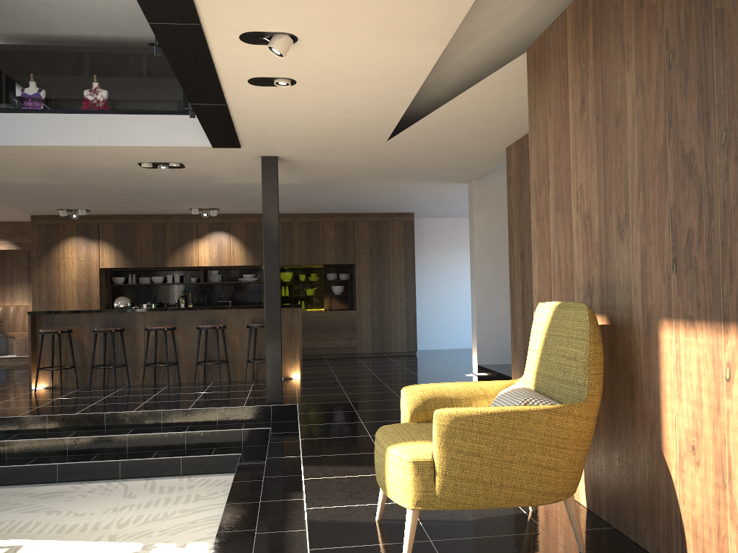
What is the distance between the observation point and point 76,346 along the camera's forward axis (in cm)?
860

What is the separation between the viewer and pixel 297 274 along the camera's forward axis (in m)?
12.3

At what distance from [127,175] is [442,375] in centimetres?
489

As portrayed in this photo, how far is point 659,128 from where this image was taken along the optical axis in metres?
2.64

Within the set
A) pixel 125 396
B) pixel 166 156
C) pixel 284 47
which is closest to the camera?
pixel 284 47

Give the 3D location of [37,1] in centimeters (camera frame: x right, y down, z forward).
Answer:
(-1362, -1167, 2629)

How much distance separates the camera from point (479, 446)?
2617 millimetres

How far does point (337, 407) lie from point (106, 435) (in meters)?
2.30

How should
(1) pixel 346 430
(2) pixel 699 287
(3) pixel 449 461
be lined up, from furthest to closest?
(1) pixel 346 430, (3) pixel 449 461, (2) pixel 699 287

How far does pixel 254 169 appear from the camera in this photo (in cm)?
770

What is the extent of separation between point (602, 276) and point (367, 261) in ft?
29.4

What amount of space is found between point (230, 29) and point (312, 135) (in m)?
2.48

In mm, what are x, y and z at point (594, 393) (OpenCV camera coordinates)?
(969, 466, 2750)

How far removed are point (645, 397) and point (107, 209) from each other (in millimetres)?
9982

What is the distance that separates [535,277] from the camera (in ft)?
13.1

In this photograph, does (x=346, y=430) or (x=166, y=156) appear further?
(x=166, y=156)

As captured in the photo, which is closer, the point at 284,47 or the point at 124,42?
the point at 284,47

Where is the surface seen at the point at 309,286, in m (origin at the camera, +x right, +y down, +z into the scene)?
(-1.14, 0.02, 12.28)

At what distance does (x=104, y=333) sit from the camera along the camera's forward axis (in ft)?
28.0

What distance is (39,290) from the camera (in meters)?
11.3

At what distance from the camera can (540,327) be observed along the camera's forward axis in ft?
10.6

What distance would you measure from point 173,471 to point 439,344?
304 inches

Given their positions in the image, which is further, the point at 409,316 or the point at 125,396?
the point at 409,316
